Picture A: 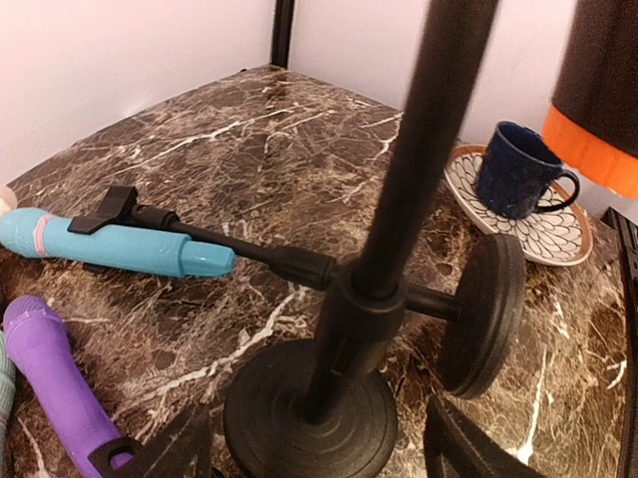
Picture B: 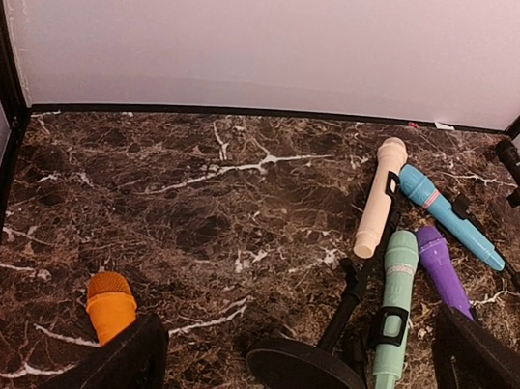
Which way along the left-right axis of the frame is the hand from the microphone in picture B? left
